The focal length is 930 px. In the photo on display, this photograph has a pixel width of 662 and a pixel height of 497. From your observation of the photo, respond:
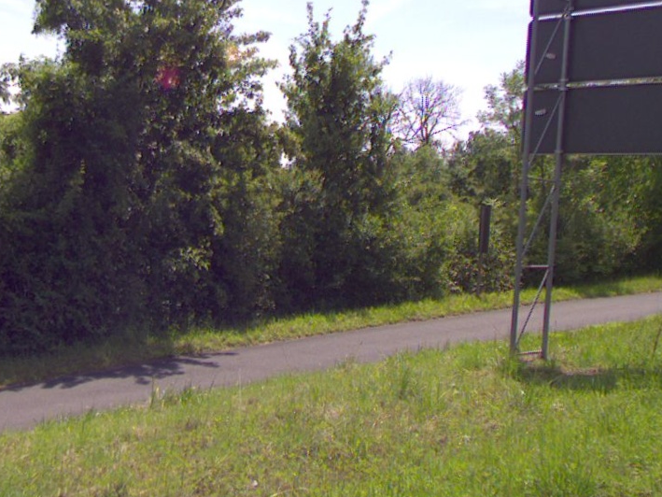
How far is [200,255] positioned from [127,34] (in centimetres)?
352

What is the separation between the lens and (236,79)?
1652 cm

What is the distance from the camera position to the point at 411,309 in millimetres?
17247

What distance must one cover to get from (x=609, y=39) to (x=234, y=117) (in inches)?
290

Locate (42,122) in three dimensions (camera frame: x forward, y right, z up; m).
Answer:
(13.55, -4.36, 1.84)

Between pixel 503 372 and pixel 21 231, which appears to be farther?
pixel 21 231

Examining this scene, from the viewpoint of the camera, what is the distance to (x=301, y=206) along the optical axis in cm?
1744

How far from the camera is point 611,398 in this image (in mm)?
8341

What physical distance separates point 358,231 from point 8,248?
6919 millimetres

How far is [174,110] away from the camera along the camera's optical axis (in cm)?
1654

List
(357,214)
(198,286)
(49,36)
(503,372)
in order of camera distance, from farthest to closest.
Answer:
(357,214)
(49,36)
(198,286)
(503,372)

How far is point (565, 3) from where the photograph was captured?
1158 centimetres

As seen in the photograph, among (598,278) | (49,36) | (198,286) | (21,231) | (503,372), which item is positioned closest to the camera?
(503,372)

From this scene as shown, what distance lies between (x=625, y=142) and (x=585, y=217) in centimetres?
1344

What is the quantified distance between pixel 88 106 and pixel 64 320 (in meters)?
3.16

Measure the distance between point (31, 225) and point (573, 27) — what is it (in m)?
7.58

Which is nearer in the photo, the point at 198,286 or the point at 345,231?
the point at 198,286

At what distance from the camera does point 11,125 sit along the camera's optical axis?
14101 millimetres

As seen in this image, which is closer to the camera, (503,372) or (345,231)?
(503,372)

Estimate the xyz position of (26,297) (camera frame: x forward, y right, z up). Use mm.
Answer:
(12741, -4317, -692)

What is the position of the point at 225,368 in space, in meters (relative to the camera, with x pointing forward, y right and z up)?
(12.20, -1.39, -1.52)

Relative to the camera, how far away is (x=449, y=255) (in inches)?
783

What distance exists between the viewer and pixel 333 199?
18.2 m
